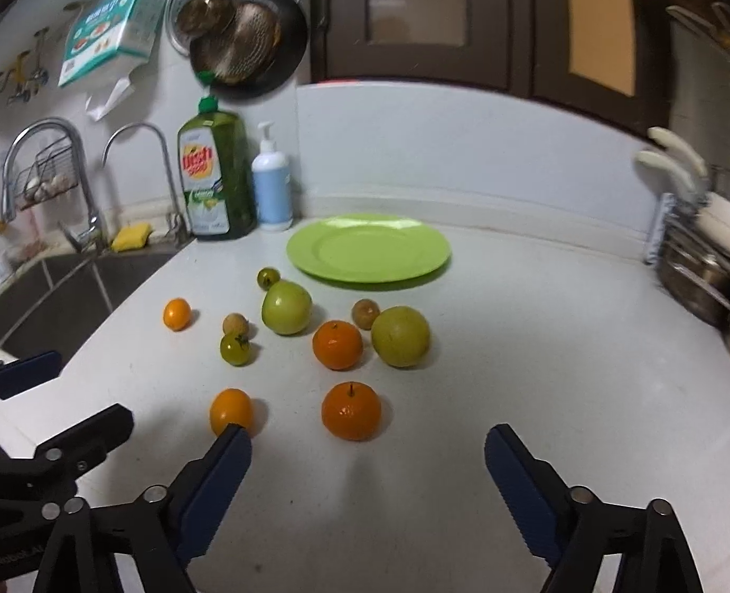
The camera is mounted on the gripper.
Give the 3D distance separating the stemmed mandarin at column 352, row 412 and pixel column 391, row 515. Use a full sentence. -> The vector from the stemmed mandarin at column 352, row 412 to pixel column 391, row 515 has a length of 0.071 meters.
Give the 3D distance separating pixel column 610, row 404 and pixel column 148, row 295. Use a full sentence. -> The vector from pixel column 610, row 404 to pixel column 148, row 295 has a length of 0.554 meters.
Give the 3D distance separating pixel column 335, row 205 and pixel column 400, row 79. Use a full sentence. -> The vector from pixel column 335, row 205 to pixel column 400, row 79 has a length of 0.272 meters.
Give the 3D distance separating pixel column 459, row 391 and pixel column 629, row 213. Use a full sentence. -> The vector from pixel column 459, row 391 to pixel column 629, row 213 has a length of 0.570 meters.
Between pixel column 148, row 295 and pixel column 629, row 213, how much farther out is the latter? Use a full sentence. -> Depth-wise, pixel column 629, row 213 exceeds pixel column 148, row 295 by 0.103 meters.
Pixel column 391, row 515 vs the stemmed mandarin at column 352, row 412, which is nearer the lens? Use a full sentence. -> In the depth comparison of pixel column 391, row 515 and the stemmed mandarin at column 352, row 412, the closer one is pixel column 391, row 515.
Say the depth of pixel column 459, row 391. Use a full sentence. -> From the look of it, pixel column 459, row 391 is 0.249 meters from the camera.
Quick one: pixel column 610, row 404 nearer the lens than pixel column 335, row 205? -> Yes
